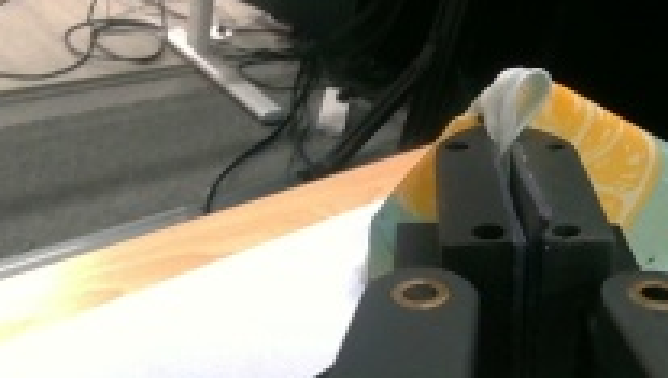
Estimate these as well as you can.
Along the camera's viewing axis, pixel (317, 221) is 21.4 in out.
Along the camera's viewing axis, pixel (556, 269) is 3.2 in out.
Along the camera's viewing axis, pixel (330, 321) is 17.6 in out.
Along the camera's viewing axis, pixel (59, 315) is 16.9 in out.
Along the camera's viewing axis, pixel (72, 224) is 57.2 in out.
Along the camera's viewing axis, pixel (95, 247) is 55.5 in out.
